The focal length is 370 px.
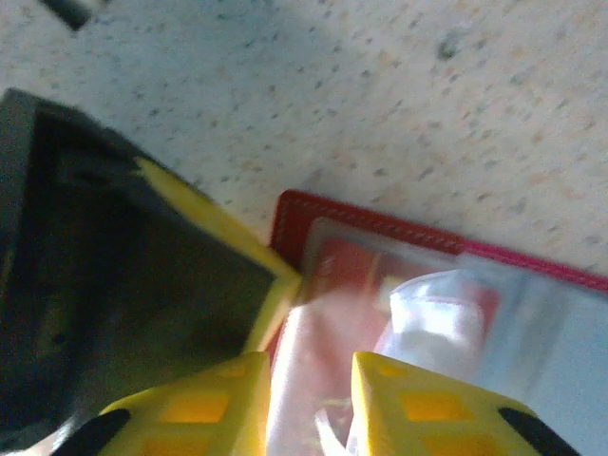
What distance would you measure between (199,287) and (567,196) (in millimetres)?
100

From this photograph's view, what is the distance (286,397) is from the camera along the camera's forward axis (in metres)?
0.130

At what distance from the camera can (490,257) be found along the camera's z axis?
109mm

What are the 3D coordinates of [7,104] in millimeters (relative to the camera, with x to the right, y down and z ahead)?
(-59, -25, 73)

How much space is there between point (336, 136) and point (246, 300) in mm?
61

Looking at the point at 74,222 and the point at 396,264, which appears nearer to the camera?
the point at 74,222

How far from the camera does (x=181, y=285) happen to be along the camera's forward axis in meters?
0.071

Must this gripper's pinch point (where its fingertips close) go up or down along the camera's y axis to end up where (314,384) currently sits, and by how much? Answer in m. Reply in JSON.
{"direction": "down", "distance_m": 0.018}

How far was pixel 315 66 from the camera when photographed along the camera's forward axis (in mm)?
115

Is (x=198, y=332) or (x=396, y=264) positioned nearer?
(x=198, y=332)

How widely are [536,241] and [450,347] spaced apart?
3.9cm

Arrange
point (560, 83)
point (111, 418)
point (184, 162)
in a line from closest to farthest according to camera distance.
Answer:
point (111, 418), point (560, 83), point (184, 162)

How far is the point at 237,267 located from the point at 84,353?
0.033 meters

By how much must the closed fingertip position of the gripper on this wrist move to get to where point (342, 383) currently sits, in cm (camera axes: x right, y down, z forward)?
(1.1, 1.6, 3.0)

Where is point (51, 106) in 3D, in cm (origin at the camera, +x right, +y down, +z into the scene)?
(-5.5, -2.7, 7.9)

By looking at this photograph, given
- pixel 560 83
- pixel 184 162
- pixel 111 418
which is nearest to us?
pixel 111 418

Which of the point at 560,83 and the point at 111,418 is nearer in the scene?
the point at 111,418

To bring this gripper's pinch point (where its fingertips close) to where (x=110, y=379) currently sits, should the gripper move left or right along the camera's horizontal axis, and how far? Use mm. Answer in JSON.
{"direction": "left", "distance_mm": 39}

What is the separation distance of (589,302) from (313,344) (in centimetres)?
8.3

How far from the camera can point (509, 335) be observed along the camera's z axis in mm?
111

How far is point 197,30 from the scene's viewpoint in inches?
4.88

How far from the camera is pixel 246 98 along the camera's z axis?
12.3 cm

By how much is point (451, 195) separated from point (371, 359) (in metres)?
0.056

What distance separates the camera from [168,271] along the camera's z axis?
68 mm

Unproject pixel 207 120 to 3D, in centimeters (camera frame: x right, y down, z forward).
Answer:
(-3.4, -3.8, 12.8)

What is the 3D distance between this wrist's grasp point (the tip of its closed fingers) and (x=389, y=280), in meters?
0.040

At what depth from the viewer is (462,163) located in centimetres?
10.8
